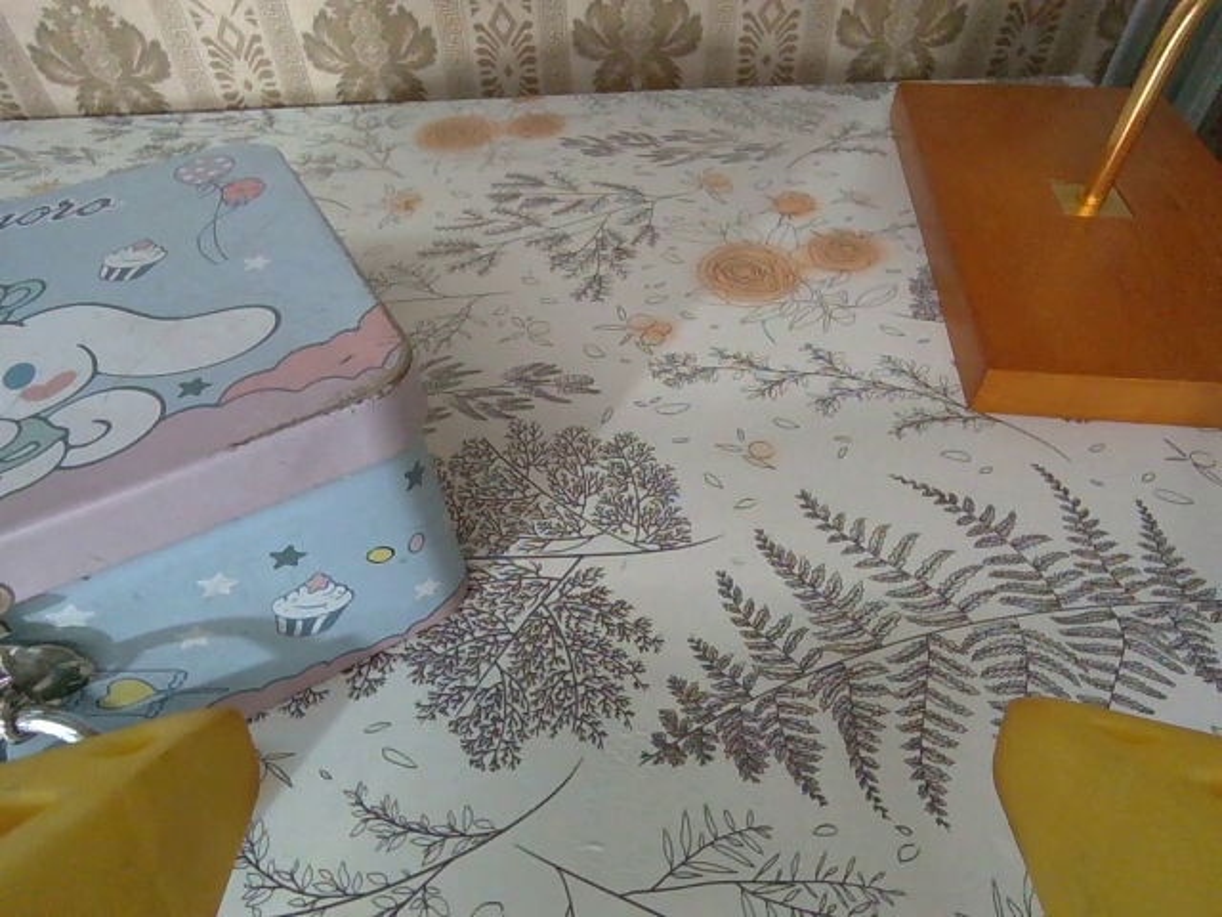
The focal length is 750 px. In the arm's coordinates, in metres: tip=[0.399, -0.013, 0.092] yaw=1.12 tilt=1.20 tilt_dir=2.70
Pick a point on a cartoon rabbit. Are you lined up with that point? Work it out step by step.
Cartoon rabbit: at (52, 352)
Going straight down, the gripper lands at: (634, 899)
Offset right in the image ≈ -0.112 m
Offset up in the image ≈ 0.078 m
Image right, in the arm's axes = (cos(yaw), sin(yaw)) = (cos(1.12), sin(1.12)) = (0.436, 0.900)
Image up, in the arm's axes = (-sin(yaw), cos(yaw)) = (-0.900, 0.436)
Move = offset right · image right + offset up · image up = -0.112 · (0.436, 0.900) + 0.078 · (-0.900, 0.436) = (-0.119, -0.067) m
New position = tip + move = (0.399, -0.013) + (-0.119, -0.067) = (0.280, -0.080) m
Length of the move = √((-0.119)² + (-0.067)²) = 0.137 m
Lined up (within 0.02 m)? 0.137 ≥ 0.02, so no
